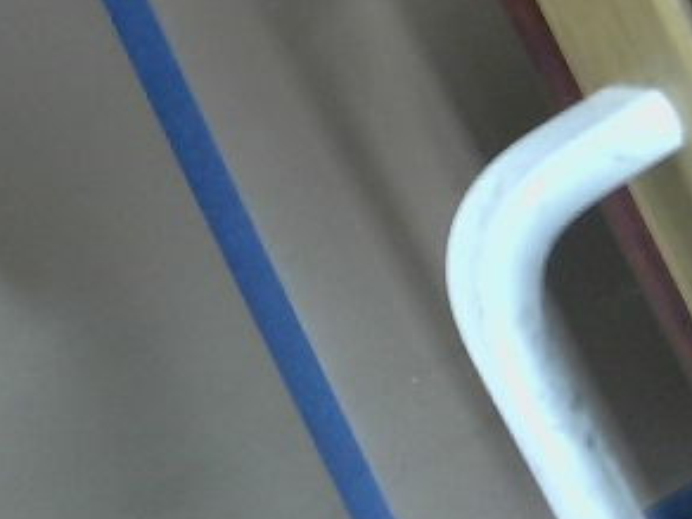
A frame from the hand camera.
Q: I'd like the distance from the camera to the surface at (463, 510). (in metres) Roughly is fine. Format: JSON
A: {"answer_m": 0.29}
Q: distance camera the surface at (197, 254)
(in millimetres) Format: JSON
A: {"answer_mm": 263}
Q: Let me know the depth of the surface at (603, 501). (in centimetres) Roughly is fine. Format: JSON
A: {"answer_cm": 14}
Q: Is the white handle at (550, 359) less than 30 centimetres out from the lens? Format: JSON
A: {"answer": true}
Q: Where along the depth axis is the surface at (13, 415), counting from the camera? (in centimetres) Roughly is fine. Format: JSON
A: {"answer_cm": 26}
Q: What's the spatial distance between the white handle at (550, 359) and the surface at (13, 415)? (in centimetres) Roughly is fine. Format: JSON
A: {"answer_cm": 16}
